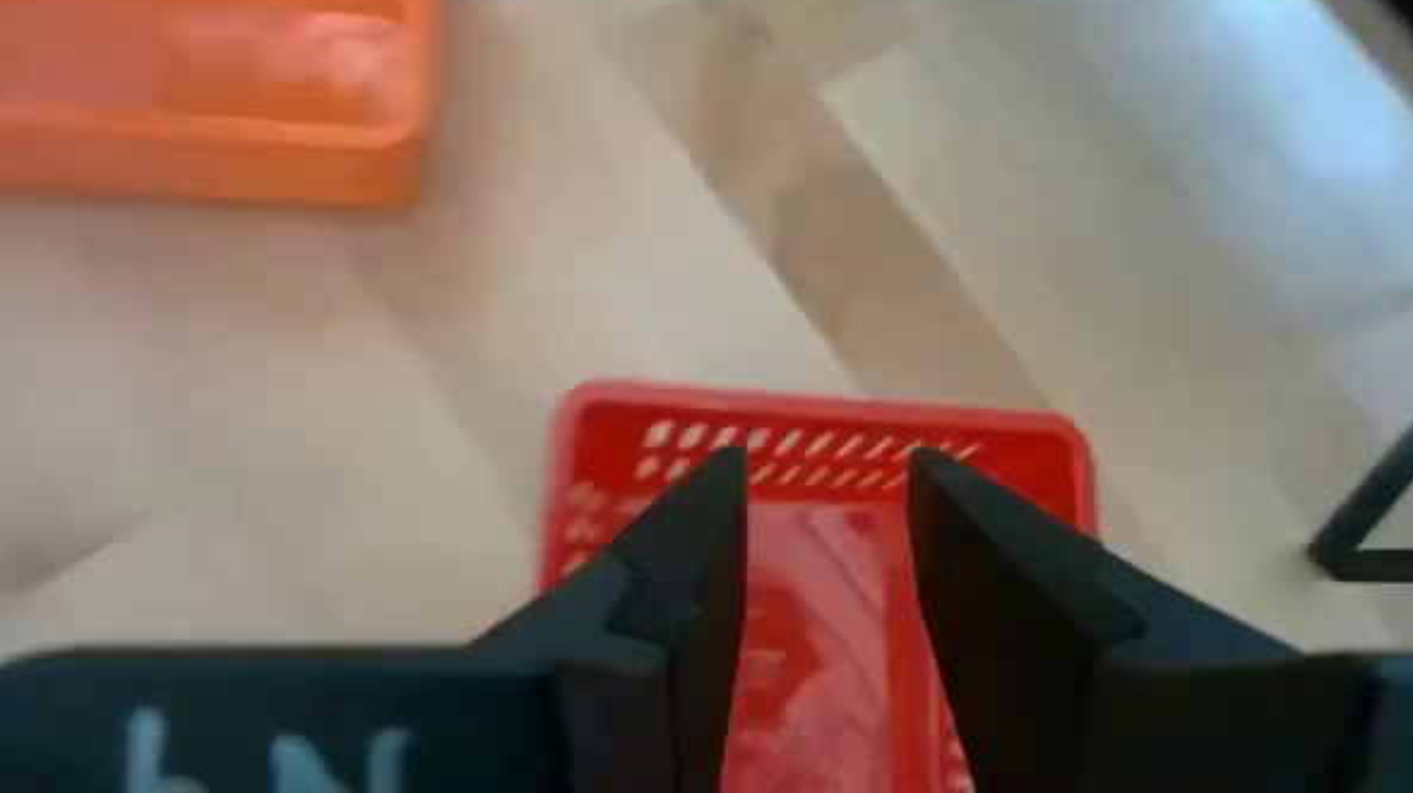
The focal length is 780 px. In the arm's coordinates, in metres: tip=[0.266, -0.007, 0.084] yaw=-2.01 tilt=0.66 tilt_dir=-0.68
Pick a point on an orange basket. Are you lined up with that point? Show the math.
Orange basket: pixel (219, 49)
Where the gripper would land, going straight down: (734, 539)
Offset right in the image ≈ -0.145 m
Offset up in the image ≈ 0.127 m
Image right, in the arm's axes = (cos(yaw), sin(yaw)) = (cos(-2.01), sin(-2.01)) = (-0.425, -0.905)
Image up, in the arm's axes = (-sin(yaw), cos(yaw)) = (0.905, -0.425)
Move = offset right × image right + offset up × image up = -0.145 × (-0.425, -0.905) + 0.127 × (0.905, -0.425) = (0.177, 0.077) m
Target = tip + move = (0.266, -0.007) + (0.177, 0.077) = (0.443, 0.070) m
Length of the move = √(0.177² + 0.077²) = 0.193 m
Lined up (within 0.02 m)? 0.193 ≥ 0.02, so no
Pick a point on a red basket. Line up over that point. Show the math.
Red basket: pixel (811, 734)
Where the gripper would land, going straight down: (734, 539)
Offset right in the image ≈ 0.019 m
Offset up in the image ≈ -0.047 m
Image right, in the arm's axes = (cos(yaw), sin(yaw)) = (cos(-2.01), sin(-2.01)) = (-0.425, -0.905)
Image up, in the arm's axes = (-sin(yaw), cos(yaw)) = (0.905, -0.425)
Move = offset right × image right + offset up × image up = 0.019 × (-0.425, -0.905) + (-0.047) × (0.905, -0.425) = (-0.051, 0.003) m
Target = tip + move = (0.266, -0.007) + (-0.051, 0.003) = (0.215, -0.004) m
Length of the move = √((-0.051)² + 0.003²) = 0.051 m
Lined up before the move (within 0.02 m)? 0.051 ≥ 0.02, so no
